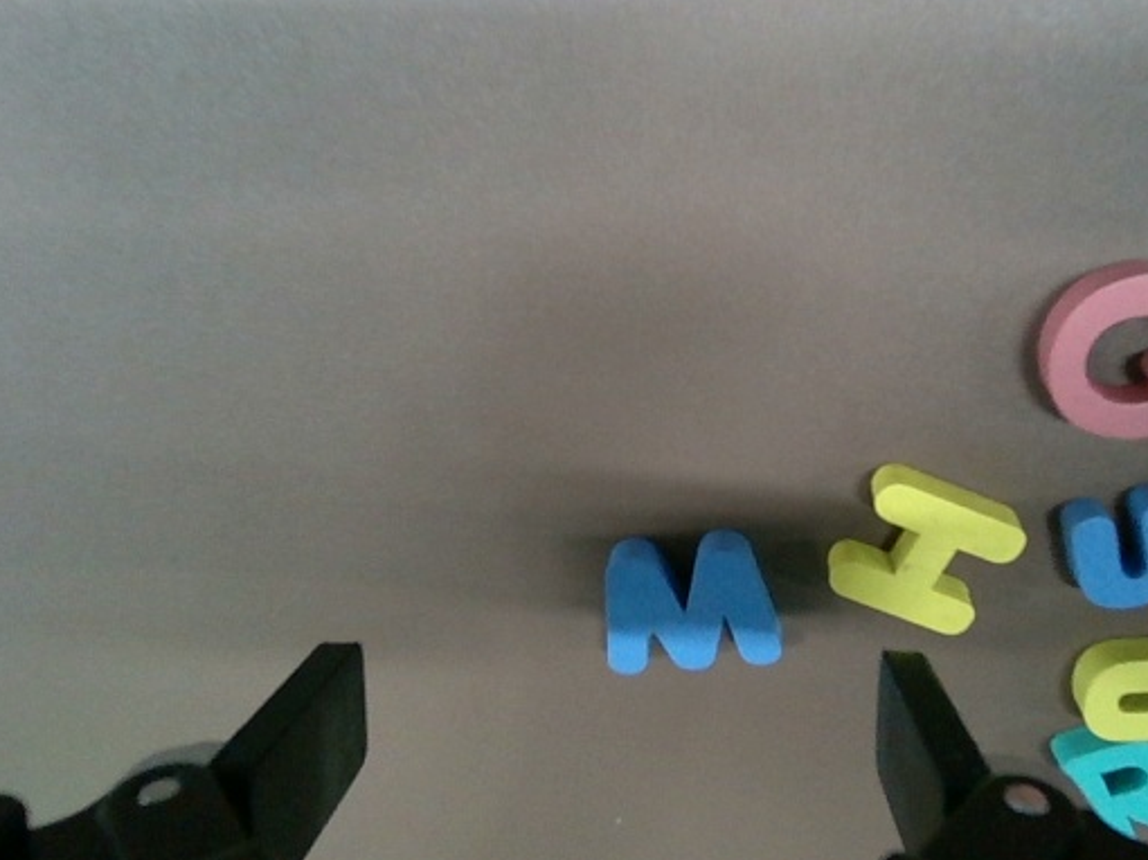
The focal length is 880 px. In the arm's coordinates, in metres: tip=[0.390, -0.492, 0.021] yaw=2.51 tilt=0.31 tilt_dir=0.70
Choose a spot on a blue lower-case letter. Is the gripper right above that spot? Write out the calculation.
Blue lower-case letter: at (649, 611)
Spot straight below the gripper: (636, 614)
Error right in the image ≈ 0.003 m
Error up in the image ≈ 0.000 m
Image right, in the arm's axes = (cos(yaw), sin(yaw)) = (cos(2.51), sin(2.51)) = (-0.807, 0.590)
Image up, in the arm's axes = (-sin(yaw), cos(yaw)) = (-0.590, -0.807)
Move = error right × image right + error up × image up = 0.003 × (-0.807, 0.590) + 0.000 × (-0.590, -0.807) = (-0.002, 0.002) m
Target = tip + move = (0.390, -0.492) + (-0.002, 0.002) = (0.388, -0.490) m
Distance to move = √((-0.002)² + 0.002²) = 0.003 m
Lined up (within 0.02 m)? 0.003 < 0.02, so yes
